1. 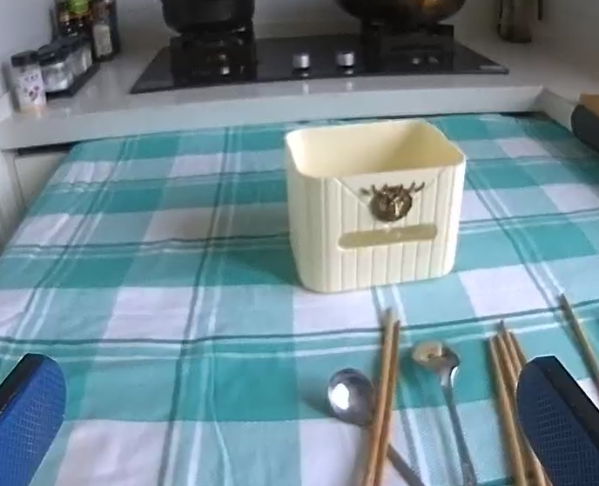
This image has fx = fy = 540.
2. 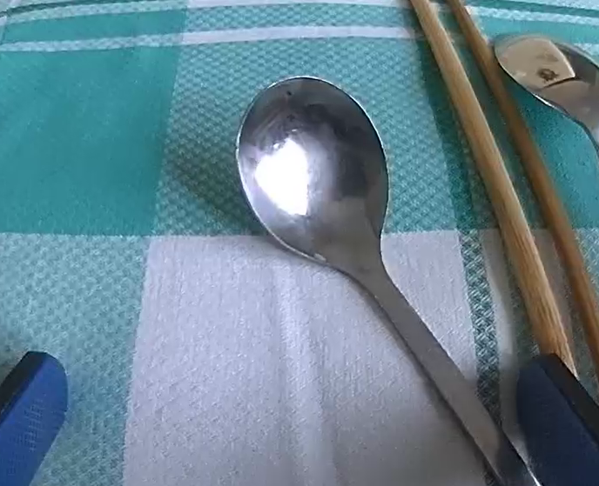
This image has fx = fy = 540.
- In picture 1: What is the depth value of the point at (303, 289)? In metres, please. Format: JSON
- {"answer_m": 0.532}
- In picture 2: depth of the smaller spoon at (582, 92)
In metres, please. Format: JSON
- {"answer_m": 0.136}
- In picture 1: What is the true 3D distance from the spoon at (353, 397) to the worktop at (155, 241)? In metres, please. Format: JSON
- {"answer_m": 0.331}
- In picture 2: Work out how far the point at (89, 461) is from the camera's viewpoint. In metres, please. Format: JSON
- {"answer_m": 0.103}
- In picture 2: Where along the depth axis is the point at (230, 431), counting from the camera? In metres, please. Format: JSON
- {"answer_m": 0.108}
